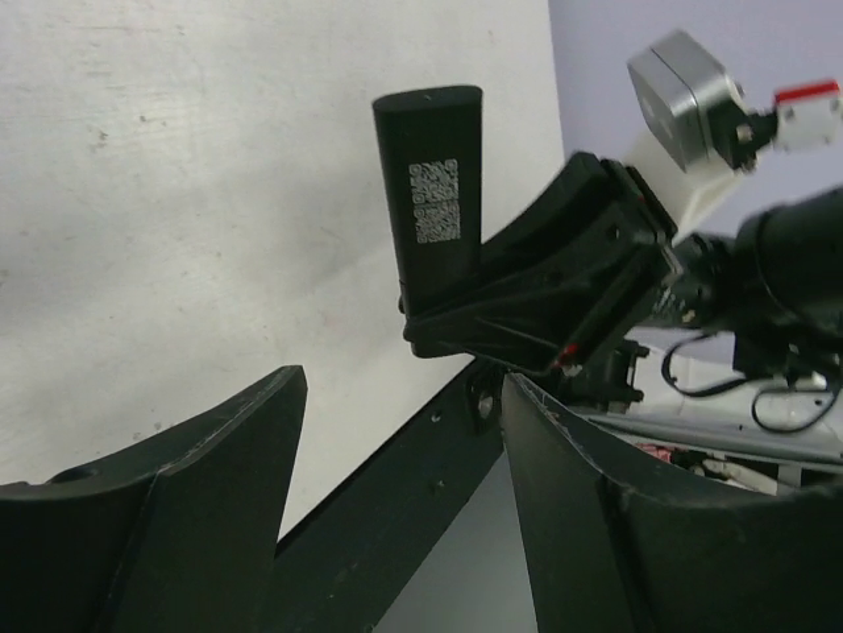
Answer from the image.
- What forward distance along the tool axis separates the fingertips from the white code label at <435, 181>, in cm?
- 8.2cm
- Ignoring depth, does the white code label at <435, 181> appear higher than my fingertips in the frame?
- yes
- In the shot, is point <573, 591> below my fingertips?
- yes
